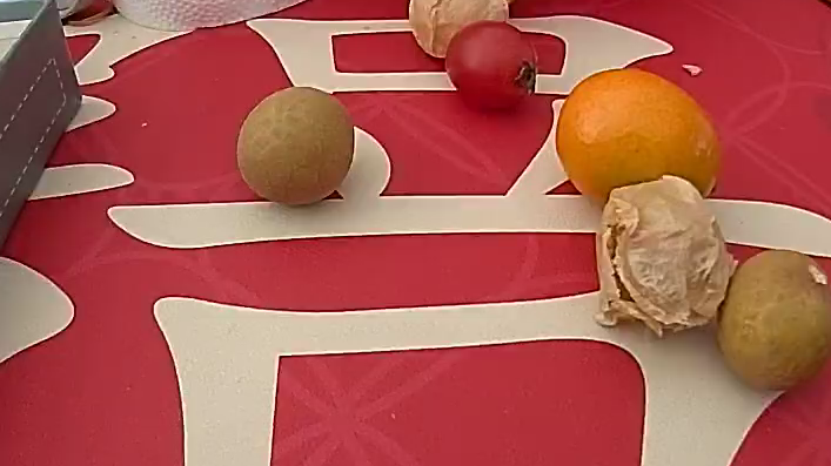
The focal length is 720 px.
1. Sweeping the brown round fruit at 296,139 closer to the small red fruit at 493,60: fingers go on which side of the brown round fruit at 296,139, right or left, in the camera view?
left
2. To push the brown round fruit at 296,139 toward the small red fruit at 493,60, which side of the brown round fruit at 296,139 does my hand go on, left or right, from the camera's view?
left
